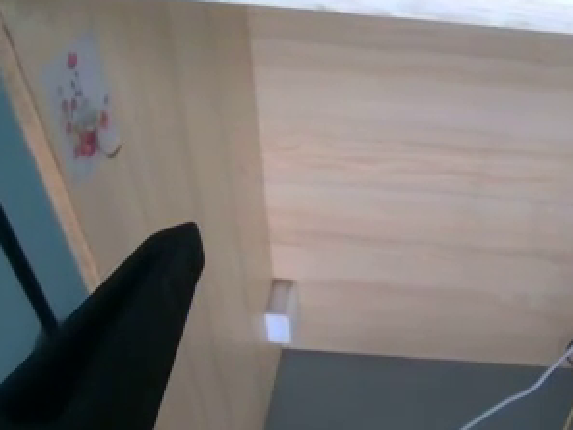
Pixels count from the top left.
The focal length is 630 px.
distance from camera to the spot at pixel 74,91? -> 44.9 centimeters
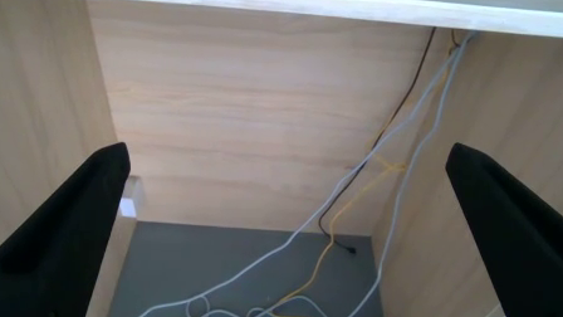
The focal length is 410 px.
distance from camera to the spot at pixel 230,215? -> 128.2 centimeters
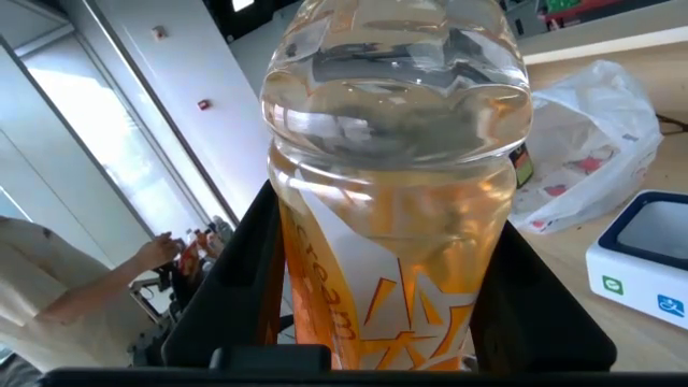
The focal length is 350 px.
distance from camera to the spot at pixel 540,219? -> 50.5 centimeters
